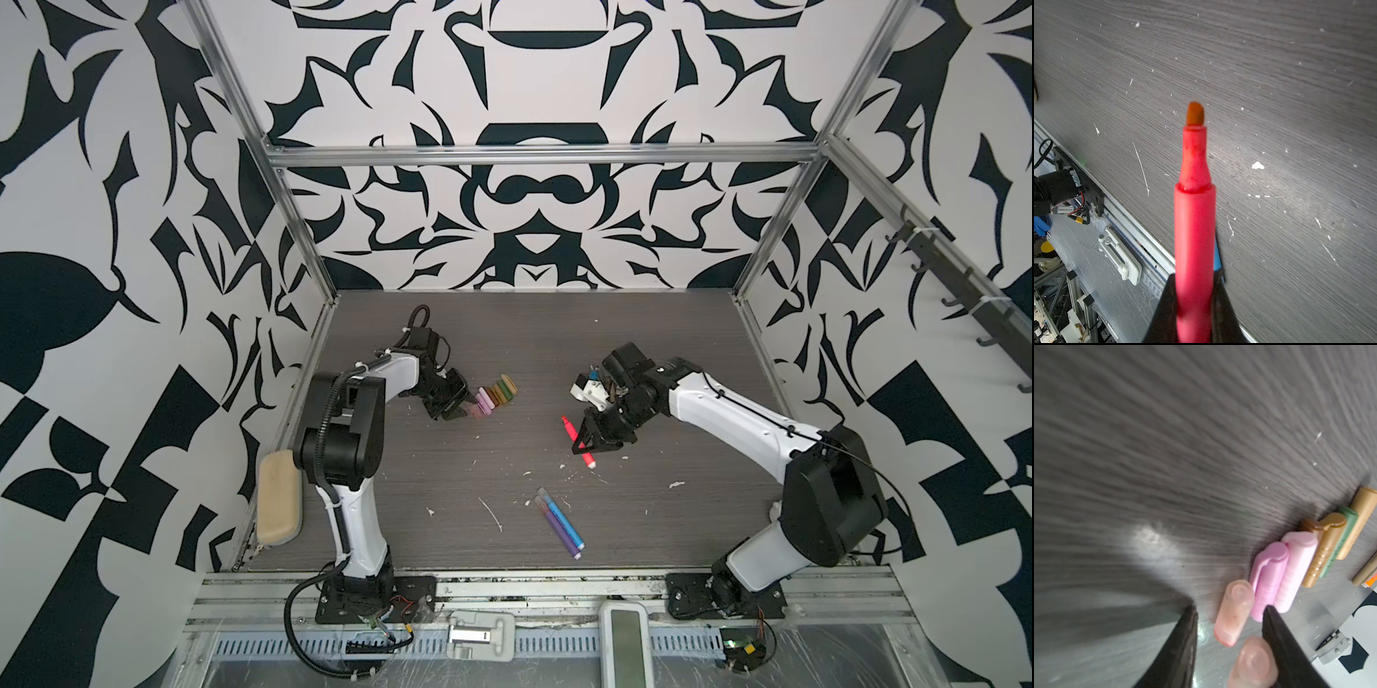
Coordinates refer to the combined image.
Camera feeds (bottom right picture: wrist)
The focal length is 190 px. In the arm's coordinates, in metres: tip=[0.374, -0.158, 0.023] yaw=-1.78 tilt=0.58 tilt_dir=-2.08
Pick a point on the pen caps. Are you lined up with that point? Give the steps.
Pen caps: at (1297, 558)
Where the gripper would land: (1221, 610)
Error right in the image ≈ 0.039 m
Error up in the image ≈ 0.022 m
Image right, in the arm's axes = (cos(yaw), sin(yaw)) = (cos(-1.78), sin(-1.78)) = (-0.208, -0.978)
Image up, in the arm's axes = (-sin(yaw), cos(yaw)) = (0.978, -0.208)
Move = error right * image right + error up * image up = 0.039 * (-0.208, -0.978) + 0.022 * (0.978, -0.208) = (0.013, -0.043) m
Target = tip + move = (0.374, -0.158) + (0.013, -0.043) = (0.387, -0.201) m
Distance to move = sqrt(0.013^2 + (-0.043)^2) = 0.045 m
Lined up (within 0.02 m)? 0.045 >= 0.02, so no
